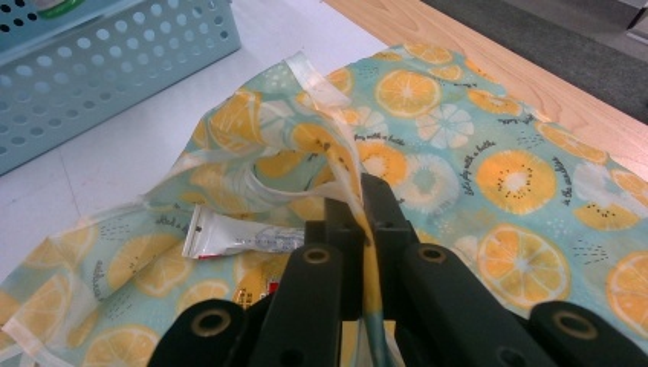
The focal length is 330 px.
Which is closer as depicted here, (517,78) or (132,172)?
(132,172)

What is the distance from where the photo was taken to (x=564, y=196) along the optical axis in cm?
21.6

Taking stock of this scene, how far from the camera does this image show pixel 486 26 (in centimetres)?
125.7

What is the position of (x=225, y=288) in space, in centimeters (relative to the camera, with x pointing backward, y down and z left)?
(-21.2, 6.8, 6.3)

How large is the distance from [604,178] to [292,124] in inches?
8.63

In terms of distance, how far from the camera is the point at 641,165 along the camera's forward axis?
24.4 centimetres

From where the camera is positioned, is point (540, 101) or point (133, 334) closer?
point (133, 334)

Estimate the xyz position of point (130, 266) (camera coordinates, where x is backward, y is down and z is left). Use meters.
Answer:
(-0.218, 0.056, 0.127)

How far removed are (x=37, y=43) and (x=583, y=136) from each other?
0.413 metres

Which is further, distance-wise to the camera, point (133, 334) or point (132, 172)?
point (132, 172)

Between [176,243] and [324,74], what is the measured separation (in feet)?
0.632

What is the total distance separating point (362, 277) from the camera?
0.266 ft

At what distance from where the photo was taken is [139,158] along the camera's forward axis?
0.278m

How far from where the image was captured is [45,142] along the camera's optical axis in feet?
0.928

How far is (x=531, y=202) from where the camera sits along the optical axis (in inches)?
8.53

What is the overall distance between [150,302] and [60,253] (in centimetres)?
6.9

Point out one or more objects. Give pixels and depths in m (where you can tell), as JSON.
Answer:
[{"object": "pale strap", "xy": [321, 84]}, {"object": "small tube", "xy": [237, 239], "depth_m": 0.213}]

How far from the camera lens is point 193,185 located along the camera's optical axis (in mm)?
187
